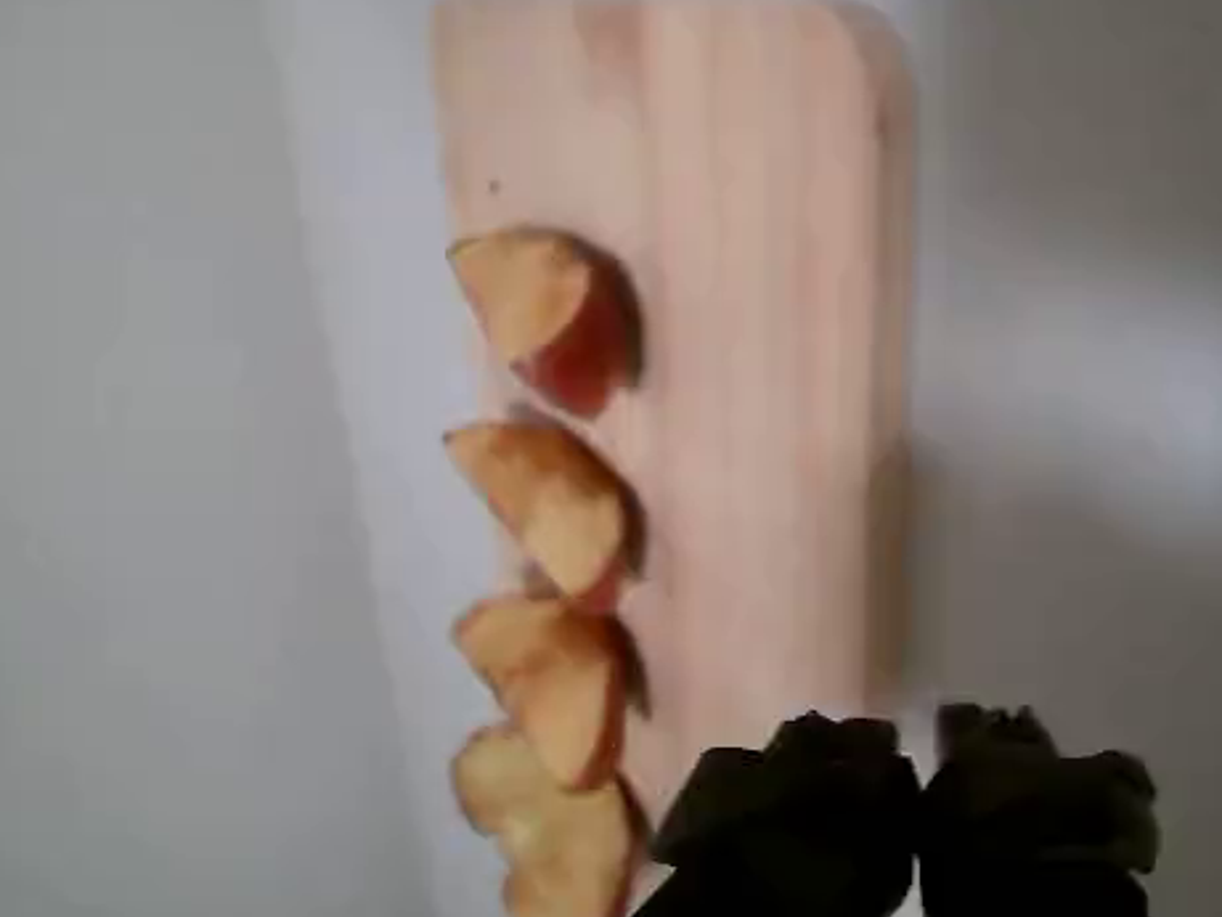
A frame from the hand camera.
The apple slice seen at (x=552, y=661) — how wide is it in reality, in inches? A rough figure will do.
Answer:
1 in, roughly.
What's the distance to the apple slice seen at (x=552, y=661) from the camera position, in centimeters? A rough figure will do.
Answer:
I'd estimate 16 cm.
